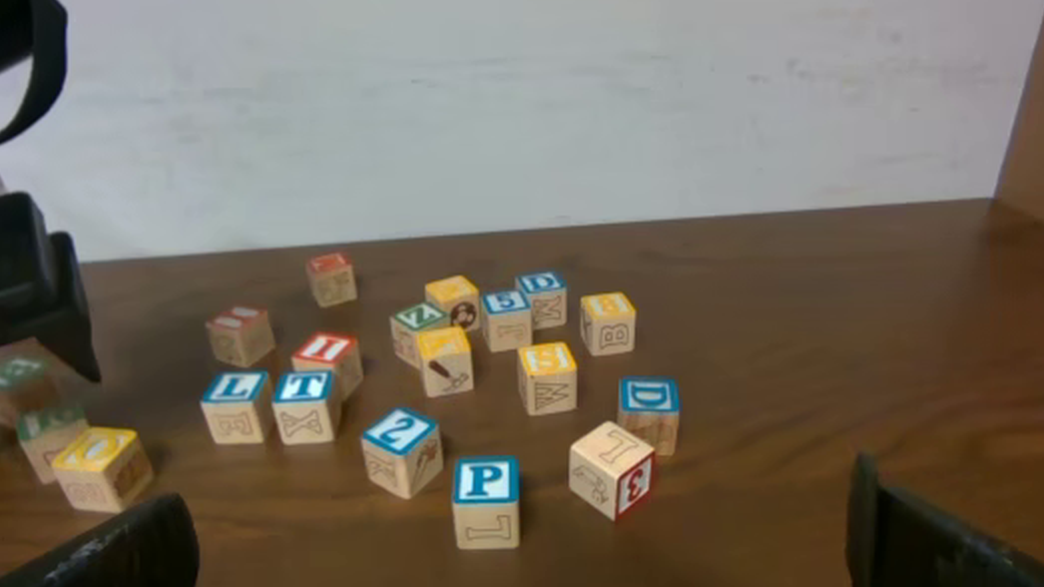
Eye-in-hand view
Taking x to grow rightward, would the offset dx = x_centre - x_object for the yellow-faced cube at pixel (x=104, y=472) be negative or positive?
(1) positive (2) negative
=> (1) positive
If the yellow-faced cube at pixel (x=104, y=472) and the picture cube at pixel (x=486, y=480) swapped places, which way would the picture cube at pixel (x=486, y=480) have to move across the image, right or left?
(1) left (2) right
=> (1) left
